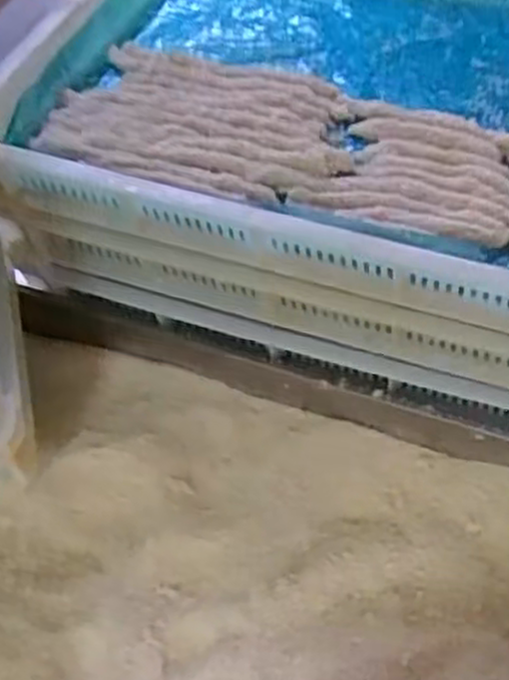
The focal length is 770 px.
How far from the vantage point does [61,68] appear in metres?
0.69

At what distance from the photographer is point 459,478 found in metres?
0.59

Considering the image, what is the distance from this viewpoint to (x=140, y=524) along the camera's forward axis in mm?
612

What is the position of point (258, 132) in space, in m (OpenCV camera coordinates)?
(0.006, -0.151, 0.615)

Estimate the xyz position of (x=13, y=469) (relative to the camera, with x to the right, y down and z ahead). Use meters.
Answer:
(-0.161, 0.091, 0.548)

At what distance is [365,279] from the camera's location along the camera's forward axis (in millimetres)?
531

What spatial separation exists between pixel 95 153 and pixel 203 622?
35.9cm

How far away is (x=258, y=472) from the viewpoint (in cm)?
62.7

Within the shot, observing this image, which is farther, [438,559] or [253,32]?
[253,32]

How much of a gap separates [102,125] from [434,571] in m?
0.42

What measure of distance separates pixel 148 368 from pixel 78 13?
29.5 cm

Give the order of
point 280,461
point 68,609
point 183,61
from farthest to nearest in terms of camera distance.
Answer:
point 183,61
point 280,461
point 68,609

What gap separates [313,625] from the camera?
1.792ft

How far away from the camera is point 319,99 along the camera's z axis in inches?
25.20

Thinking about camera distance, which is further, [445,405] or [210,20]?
[210,20]

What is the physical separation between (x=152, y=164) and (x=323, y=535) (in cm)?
30.9

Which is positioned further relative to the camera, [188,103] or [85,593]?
[188,103]

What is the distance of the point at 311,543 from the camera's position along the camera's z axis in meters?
0.59

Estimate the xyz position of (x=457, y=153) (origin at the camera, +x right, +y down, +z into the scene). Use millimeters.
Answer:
(151, -135, 580)

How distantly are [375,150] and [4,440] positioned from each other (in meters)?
0.33

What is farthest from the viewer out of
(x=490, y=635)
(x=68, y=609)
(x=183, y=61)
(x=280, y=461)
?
(x=183, y=61)

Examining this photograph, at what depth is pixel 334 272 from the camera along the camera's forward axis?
21.24 inches

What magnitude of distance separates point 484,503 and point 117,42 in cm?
50.6
